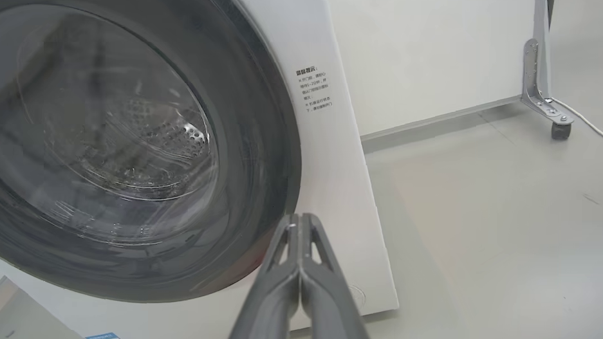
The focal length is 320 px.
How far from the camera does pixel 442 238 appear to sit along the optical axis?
0.718 m

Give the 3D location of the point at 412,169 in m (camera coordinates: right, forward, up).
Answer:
(0.363, 1.022, 0.000)

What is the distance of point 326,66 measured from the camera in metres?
0.364

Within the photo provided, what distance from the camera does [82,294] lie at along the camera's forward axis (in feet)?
1.715

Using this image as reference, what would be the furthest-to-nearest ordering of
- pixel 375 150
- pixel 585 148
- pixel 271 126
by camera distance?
pixel 375 150 > pixel 585 148 > pixel 271 126

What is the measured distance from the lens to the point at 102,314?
1.806ft

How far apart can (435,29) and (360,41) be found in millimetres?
208

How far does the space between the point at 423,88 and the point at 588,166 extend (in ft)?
1.599

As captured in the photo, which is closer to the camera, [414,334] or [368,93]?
[414,334]

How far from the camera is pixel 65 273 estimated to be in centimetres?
46.2

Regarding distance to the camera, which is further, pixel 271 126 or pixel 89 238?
pixel 89 238

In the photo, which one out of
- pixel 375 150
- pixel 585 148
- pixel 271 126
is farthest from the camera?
pixel 375 150

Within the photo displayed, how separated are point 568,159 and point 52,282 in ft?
3.809

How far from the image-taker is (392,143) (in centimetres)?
117.0

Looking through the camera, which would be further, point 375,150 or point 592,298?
point 375,150

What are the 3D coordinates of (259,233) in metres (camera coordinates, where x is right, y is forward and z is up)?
(-0.056, 0.413, -0.085)

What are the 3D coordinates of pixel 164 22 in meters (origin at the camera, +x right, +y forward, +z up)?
(-0.128, 0.317, 0.136)

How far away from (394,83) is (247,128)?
2.546 ft

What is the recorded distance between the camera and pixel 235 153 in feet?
1.210

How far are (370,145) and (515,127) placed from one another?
473mm

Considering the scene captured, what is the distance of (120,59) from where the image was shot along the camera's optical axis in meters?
0.380

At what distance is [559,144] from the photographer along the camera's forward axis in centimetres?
86.9

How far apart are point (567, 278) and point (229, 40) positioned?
0.669 meters
